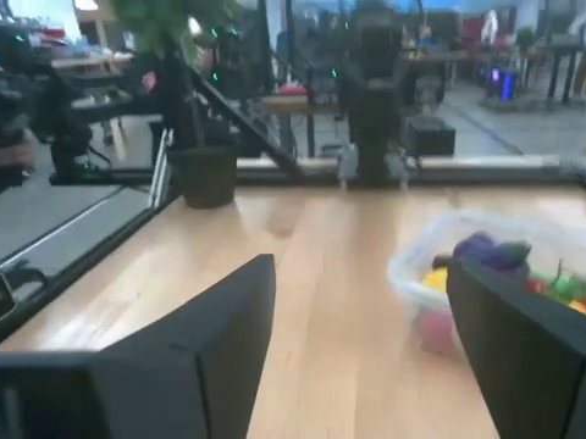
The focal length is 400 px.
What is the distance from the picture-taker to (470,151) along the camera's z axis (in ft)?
12.141

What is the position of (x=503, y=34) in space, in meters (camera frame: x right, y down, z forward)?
(2.707, -2.379, 4.847)

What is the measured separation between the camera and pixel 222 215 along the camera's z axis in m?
0.643

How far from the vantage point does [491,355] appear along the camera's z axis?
80mm

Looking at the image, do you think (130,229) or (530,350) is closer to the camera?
(530,350)

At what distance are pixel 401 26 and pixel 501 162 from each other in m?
0.403

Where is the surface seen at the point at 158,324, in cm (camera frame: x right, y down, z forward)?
(-2.2, 1.7, 6.7)

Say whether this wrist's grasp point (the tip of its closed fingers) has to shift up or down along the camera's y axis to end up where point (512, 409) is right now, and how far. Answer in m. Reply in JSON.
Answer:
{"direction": "down", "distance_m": 0.019}

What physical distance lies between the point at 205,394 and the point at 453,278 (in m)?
0.067

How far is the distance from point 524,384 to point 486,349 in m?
0.013

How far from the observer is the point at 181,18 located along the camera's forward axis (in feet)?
1.740

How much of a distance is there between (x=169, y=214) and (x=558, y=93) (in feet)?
18.207

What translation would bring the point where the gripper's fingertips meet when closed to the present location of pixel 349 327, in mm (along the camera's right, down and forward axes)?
(35, 83, 262)

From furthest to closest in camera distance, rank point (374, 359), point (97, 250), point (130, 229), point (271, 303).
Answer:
point (130, 229), point (97, 250), point (374, 359), point (271, 303)

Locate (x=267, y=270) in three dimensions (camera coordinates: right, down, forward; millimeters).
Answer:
(-6, 12, 95)

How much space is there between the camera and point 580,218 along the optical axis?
1.780 ft

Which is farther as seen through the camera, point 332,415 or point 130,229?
point 130,229

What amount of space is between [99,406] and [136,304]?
1.401 ft

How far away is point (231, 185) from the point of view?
2.238 feet

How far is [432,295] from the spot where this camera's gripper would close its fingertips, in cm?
21.0

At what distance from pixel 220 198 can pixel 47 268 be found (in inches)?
10.43

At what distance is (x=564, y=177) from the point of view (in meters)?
0.663

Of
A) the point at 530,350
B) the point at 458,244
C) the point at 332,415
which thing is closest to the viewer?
the point at 530,350

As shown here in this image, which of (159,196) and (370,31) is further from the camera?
(159,196)

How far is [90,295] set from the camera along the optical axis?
45.4 centimetres

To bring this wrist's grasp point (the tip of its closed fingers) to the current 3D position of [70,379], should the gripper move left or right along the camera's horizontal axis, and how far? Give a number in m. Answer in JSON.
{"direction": "left", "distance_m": 0.039}

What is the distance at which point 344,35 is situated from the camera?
0.521 m
